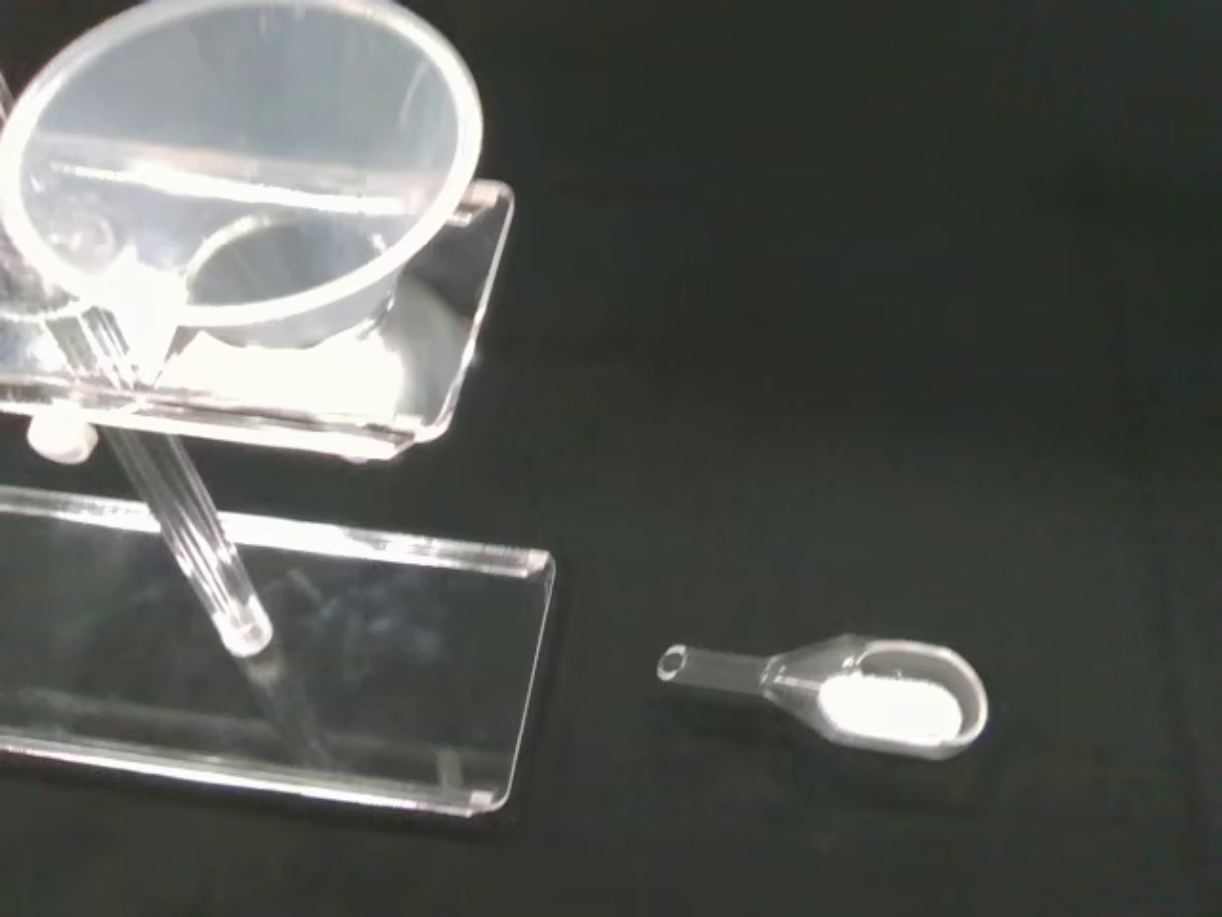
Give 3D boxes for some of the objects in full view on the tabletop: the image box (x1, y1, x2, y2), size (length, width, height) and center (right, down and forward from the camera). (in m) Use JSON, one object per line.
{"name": "clear plastic scoop", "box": [657, 634, 987, 760], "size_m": [0.105, 0.031, 0.026], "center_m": [0.069, 0.076, 0.382]}

